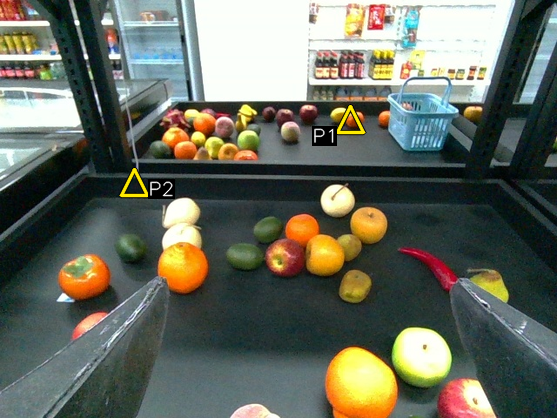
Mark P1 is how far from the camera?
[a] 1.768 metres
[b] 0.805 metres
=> a
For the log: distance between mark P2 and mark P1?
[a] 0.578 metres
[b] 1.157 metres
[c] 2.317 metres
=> b
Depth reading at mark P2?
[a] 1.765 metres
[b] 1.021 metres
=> b
